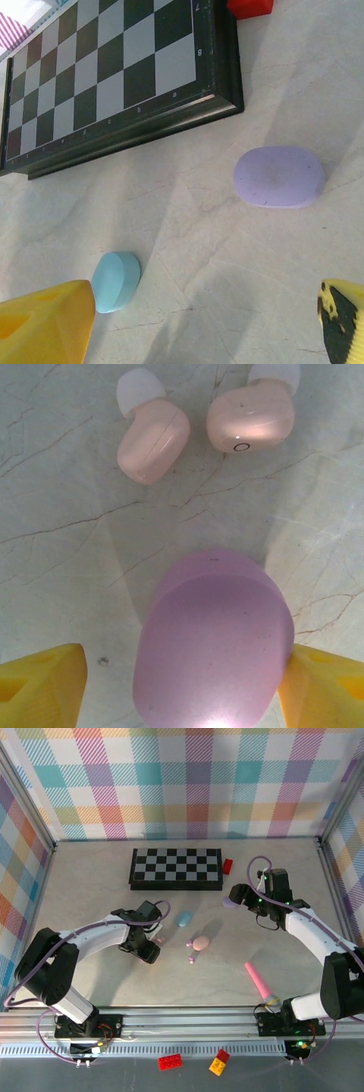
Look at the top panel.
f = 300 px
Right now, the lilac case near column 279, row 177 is 11.5 centimeters from the gripper tips.
